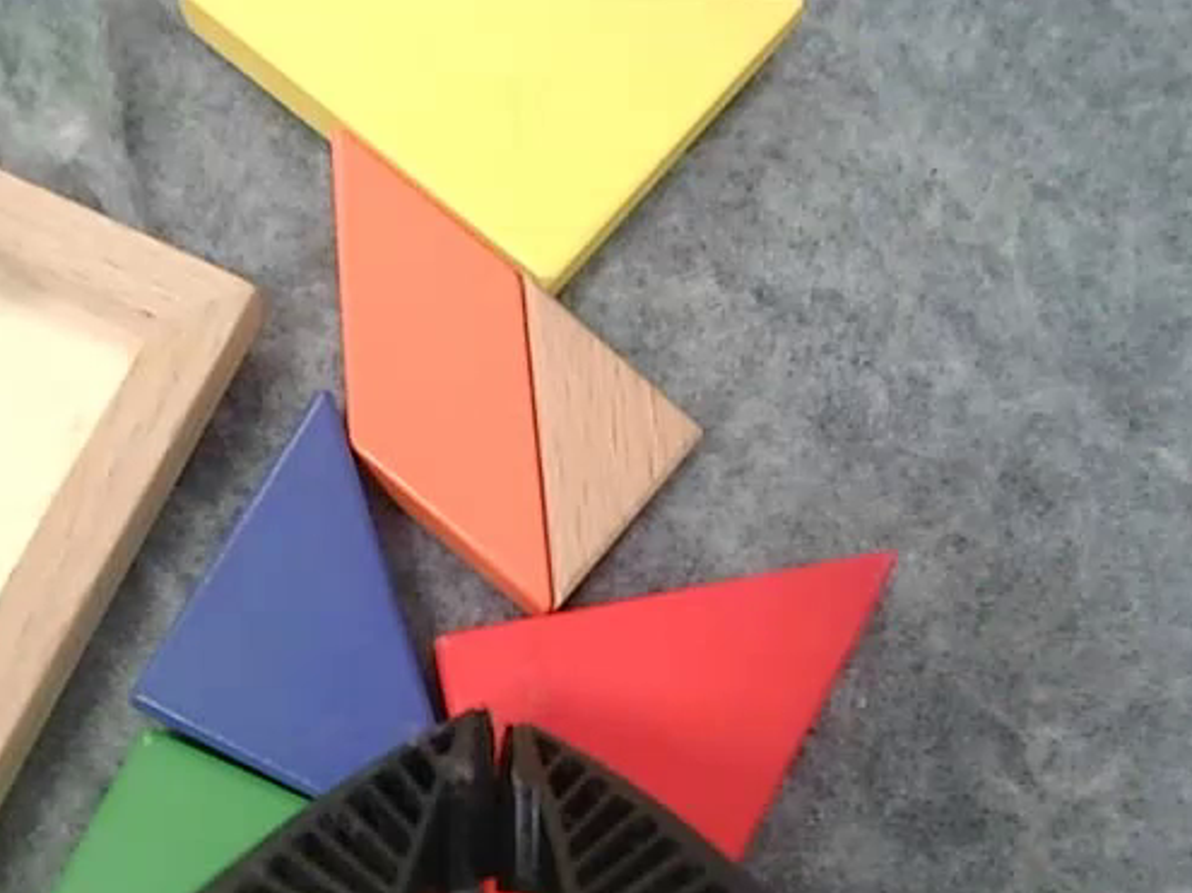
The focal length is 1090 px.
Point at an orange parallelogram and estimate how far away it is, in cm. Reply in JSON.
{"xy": [437, 383], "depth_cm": 15.2}
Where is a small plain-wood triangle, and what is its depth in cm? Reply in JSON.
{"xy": [600, 439], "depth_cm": 15.6}
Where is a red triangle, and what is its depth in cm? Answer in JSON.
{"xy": [685, 672], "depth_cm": 14.9}
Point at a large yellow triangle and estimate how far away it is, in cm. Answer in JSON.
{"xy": [506, 104], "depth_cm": 16.3}
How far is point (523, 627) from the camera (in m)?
0.15
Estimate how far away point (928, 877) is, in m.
0.15
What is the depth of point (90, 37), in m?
0.16
